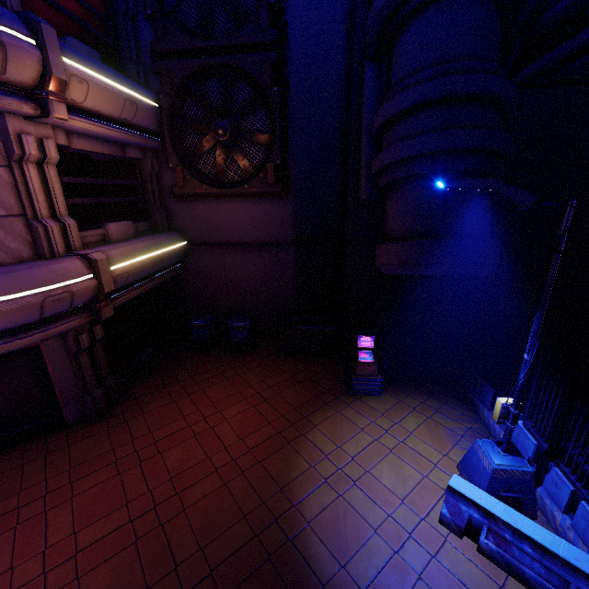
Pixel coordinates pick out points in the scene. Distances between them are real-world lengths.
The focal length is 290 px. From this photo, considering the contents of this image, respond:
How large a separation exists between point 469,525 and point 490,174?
6646 mm

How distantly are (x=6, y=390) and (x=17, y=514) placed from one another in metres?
2.88

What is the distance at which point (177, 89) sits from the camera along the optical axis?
378 inches

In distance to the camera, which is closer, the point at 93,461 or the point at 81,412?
the point at 93,461

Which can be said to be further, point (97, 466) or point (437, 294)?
point (437, 294)

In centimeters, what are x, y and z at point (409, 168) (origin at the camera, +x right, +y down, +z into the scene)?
(237, -258, 605)

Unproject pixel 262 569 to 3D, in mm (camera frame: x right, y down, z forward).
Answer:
(-536, 4639, 4973)

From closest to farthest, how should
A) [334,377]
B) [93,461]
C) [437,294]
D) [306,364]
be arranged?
[93,461] < [437,294] < [334,377] < [306,364]

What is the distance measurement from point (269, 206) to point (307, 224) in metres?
1.72

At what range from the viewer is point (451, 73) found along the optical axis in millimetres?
5551

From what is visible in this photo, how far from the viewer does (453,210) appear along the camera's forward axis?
591 centimetres

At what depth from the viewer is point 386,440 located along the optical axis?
748cm

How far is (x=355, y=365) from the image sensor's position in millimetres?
9133

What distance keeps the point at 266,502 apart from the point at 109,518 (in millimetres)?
3096

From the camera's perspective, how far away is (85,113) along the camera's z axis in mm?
7516

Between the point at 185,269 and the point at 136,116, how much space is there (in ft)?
18.4

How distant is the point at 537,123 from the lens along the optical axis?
302 inches

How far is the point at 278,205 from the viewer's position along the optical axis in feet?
36.7

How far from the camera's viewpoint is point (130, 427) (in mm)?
8094

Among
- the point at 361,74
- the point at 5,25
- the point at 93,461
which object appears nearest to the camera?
the point at 5,25

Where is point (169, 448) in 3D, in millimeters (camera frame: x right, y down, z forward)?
(-3128, 3866, 7387)

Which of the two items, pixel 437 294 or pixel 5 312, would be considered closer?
pixel 5 312

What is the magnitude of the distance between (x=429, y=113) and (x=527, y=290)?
616 cm
